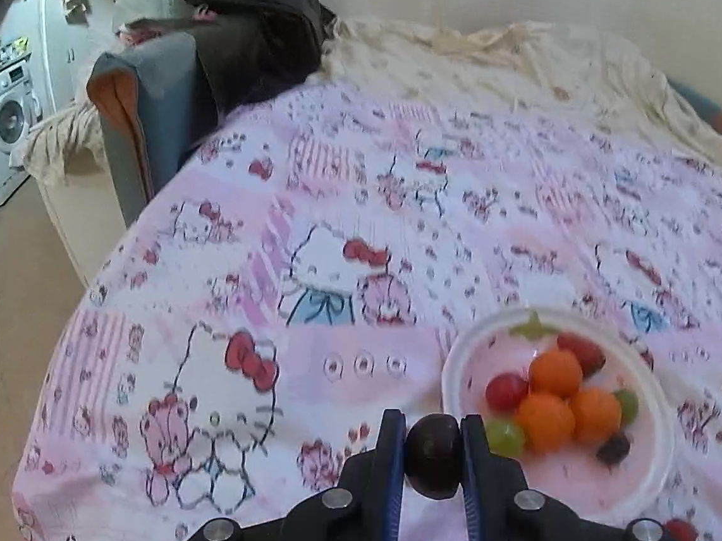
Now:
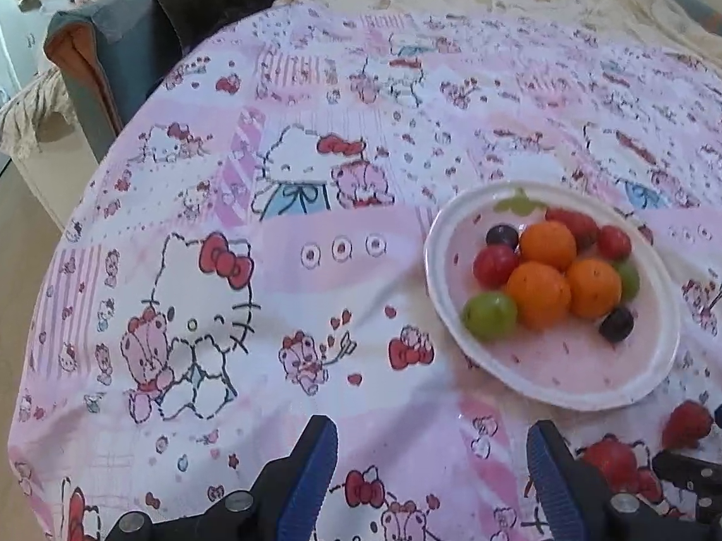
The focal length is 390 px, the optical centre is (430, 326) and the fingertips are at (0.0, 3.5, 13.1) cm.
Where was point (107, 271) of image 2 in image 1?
[130, 345]
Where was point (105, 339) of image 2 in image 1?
[123, 412]
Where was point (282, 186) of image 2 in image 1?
[309, 291]
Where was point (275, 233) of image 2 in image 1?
[301, 340]
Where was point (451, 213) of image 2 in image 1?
[469, 336]
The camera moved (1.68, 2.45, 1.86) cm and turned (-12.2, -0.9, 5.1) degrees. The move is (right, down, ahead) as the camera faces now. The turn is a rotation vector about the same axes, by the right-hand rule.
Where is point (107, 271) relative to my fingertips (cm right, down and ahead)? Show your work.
Match in image 1: (130, 345)
Lens distortion: too large to triangulate
Estimated depth ≈ 20.5 cm
Right of the camera ≈ -23.0 cm
Down from the camera ≈ -3.9 cm
Offset = (right, down, depth) - fingertips = (-23.0, -3.9, 20.5) - (0.0, 3.5, 13.1) = (-23.0, -7.4, 7.4) cm
Between the fingers? no
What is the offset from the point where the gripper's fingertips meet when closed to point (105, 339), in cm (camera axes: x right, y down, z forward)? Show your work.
Match in image 1: (123, 412)
Lens distortion: too large to triangulate
Estimated depth ≈ 19.3 cm
Right of the camera ≈ -21.7 cm
Down from the camera ≈ 0.8 cm
Offset = (right, down, depth) - fingertips = (-21.7, 0.8, 19.3) - (0.0, 3.5, 13.1) = (-21.7, -2.7, 6.2) cm
Between the fingers? no
